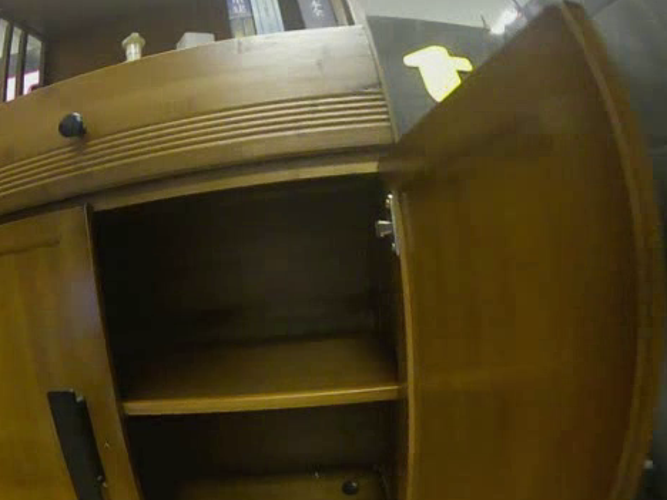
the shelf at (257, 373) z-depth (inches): 18.8
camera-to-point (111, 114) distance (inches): 14.7
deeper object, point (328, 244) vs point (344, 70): point (328, 244)
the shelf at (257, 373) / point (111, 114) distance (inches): 13.5
